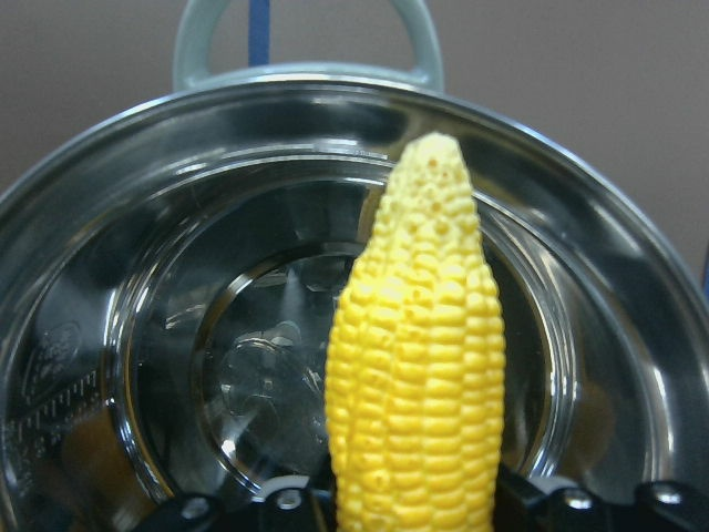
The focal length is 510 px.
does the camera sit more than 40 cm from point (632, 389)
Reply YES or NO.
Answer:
NO
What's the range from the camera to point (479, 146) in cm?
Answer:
12.8 cm
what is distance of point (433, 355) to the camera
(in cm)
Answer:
10.5 cm
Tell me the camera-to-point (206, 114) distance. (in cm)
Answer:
12.5 cm
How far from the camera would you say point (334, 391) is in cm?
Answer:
11.9 cm
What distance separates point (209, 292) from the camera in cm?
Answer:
23.3 cm
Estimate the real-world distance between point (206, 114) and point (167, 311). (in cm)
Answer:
12.8 cm
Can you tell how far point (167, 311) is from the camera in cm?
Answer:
22.8 cm
